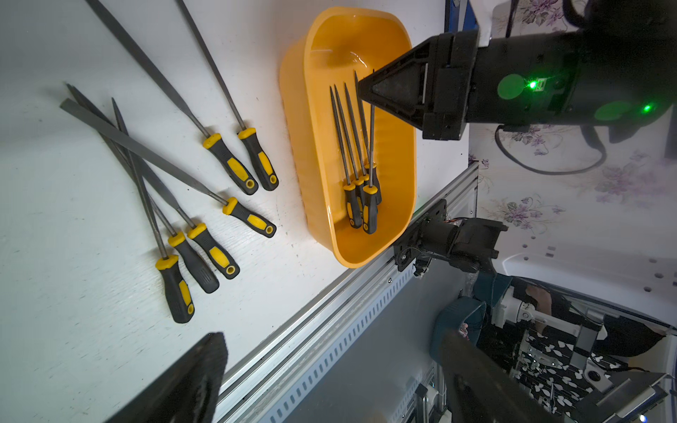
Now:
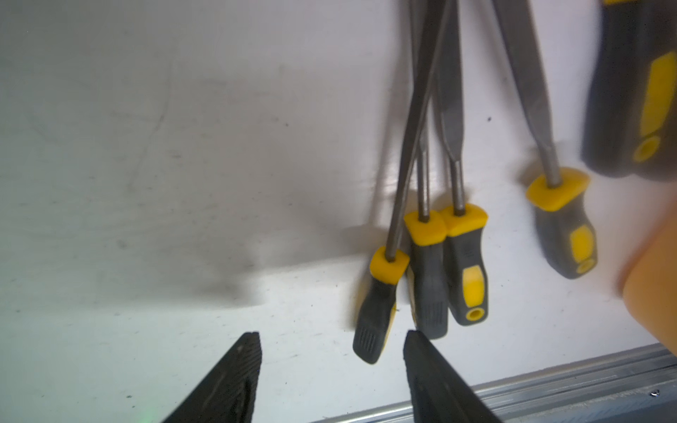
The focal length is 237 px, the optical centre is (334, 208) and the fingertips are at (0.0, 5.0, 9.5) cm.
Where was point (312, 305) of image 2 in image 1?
[136, 307]
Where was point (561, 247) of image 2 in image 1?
[251, 226]
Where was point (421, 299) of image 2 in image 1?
[193, 271]
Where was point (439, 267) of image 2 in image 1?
[192, 253]
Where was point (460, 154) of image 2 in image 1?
[178, 205]
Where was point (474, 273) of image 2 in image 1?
[215, 250]
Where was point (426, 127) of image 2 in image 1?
[154, 200]
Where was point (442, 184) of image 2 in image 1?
[180, 219]
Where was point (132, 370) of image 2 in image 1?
out of view
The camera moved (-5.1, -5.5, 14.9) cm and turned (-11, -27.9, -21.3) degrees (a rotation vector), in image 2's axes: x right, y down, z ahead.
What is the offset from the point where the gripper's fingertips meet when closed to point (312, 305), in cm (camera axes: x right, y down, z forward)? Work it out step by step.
Match in image 1: (136, 307)
Lens distortion: small
Without the rotation = (136, 307) rotated by (11, 27.9, 21.3) degrees = (277, 201)
Disparity in y = 201 - 305 = -104 px
Pixels from centre = 201 - 208 = -7 px
Depth = (focal length · move down - pixels from centre · move ahead) / disparity = (237 · (-5.5) - (-7) · 14.9) / (-104) = (-1303.5 - (-104.3)) / (-104) = -1199.2 / (-104) = 11.5 cm
Right of the camera ≈ -1.1 cm
Down from the camera ≈ 4.4 cm
From the fingertips = (right, down, depth) - fingertips = (-1.1, 4.4, 11.5) - (0.0, 5.0, 9.5) = (-1.1, -0.6, 2.0) cm
Between the fingers? no
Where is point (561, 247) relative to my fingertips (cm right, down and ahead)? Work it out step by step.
Match in image 1: (251, 226)
Lens distortion: small
Without the rotation = (251, 226) rotated by (11, 27.9, 21.3) degrees = (375, 172)
Disparity in x = 375 - 561 = -186 px
Pixels from centre = 375 - 334 = 41 px
Depth = (focal length · move right - pixels from centre · move ahead) / disparity = (237 · (-5.1) - 41 · 14.9) / (-186) = (-1208.7 - 610.9) / (-186) = -1819.6 / (-186) = 9.8 cm
Right of the camera = (x - centre x) · depth / focal length = (561 - 334) · 9.8 / 237 = 9.4 cm
Down from the camera = (y - centre y) · depth / focal length = (247 - 208) · 9.8 / 237 = 1.6 cm
From the fingertips = (right, down, depth) - fingertips = (9.4, 1.6, 9.8) - (0.0, 5.0, 9.5) = (9.4, -3.4, 0.3) cm
Between the fingers? no
